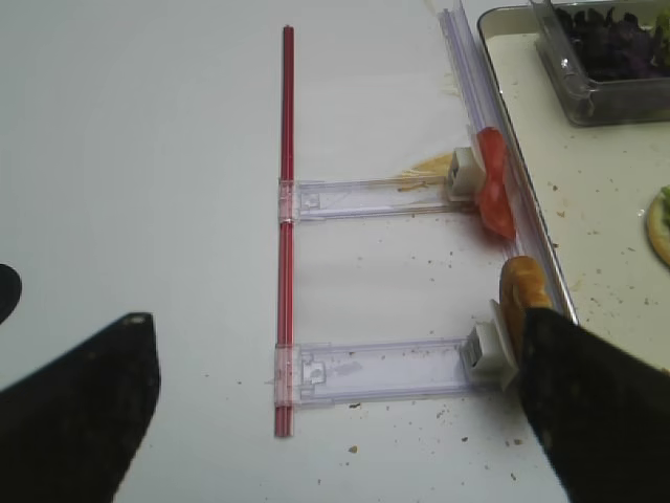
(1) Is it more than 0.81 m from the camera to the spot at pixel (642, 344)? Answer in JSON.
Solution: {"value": false}
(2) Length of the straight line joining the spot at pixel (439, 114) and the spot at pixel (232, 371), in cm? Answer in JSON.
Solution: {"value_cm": 27.9}
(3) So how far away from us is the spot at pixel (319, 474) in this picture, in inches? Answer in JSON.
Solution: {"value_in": 11.8}
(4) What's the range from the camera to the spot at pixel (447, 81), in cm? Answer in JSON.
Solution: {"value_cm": 48.1}
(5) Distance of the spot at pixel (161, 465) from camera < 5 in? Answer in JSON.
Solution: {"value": false}
